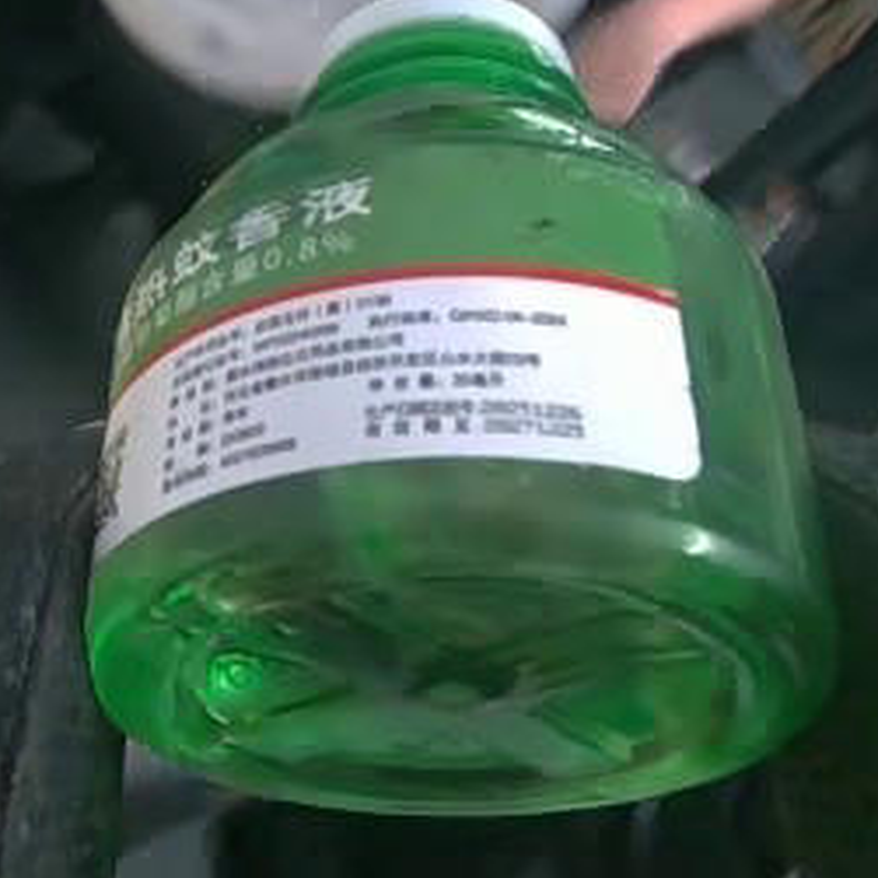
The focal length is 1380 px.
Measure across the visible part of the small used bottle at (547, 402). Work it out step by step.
Physical size ~ 3.8 cm
Opposite edges: (113, 402), (795, 402)
Size in the image = 795 - 113 = 682 px
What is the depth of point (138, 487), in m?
0.07
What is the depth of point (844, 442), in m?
0.08
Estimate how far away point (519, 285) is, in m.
0.07
